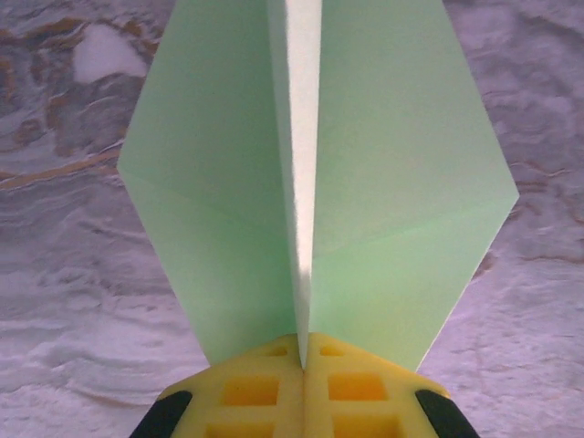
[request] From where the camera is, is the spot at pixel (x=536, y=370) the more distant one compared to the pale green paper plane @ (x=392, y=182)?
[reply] yes
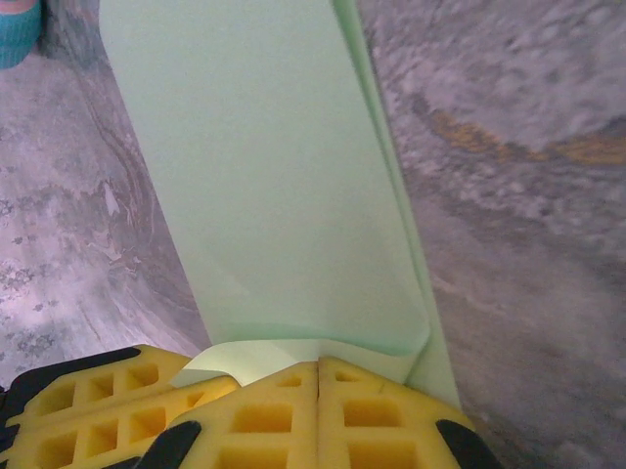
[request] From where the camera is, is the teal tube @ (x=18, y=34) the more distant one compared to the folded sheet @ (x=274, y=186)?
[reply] yes
